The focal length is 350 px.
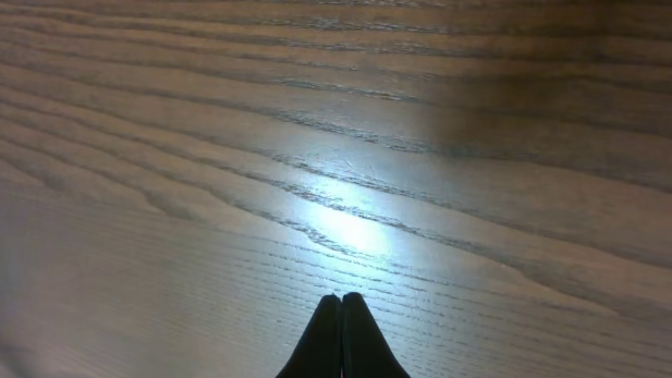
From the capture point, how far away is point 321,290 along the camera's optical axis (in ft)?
0.55

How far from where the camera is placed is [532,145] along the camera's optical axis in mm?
111

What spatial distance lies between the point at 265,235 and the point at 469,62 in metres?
0.11

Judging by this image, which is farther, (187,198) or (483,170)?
(187,198)

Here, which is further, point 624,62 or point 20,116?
point 20,116

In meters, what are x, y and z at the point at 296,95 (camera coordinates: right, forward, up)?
(-0.014, 0.130, 0.035)

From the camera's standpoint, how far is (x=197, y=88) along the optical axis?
14.4 centimetres

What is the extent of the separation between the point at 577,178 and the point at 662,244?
0.03m

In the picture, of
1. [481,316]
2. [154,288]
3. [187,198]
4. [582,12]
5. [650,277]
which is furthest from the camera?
[154,288]

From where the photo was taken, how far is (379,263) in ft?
0.49

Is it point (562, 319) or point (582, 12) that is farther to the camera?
point (562, 319)

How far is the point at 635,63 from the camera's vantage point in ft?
0.31

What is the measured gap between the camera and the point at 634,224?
11.0cm

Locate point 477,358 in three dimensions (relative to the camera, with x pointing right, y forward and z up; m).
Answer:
(0.061, 0.152, -0.074)

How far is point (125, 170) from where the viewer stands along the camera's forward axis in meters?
0.18

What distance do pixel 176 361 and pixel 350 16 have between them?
0.24m

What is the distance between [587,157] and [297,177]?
0.10 m

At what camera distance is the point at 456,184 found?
124mm

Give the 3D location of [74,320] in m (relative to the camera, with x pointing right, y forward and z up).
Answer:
(-0.198, 0.265, -0.100)

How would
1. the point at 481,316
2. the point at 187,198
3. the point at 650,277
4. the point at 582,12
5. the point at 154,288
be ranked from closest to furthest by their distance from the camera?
the point at 582,12
the point at 650,277
the point at 481,316
the point at 187,198
the point at 154,288

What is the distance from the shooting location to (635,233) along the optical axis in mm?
111

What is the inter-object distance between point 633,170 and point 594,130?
17 millimetres

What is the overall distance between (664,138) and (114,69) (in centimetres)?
20.2
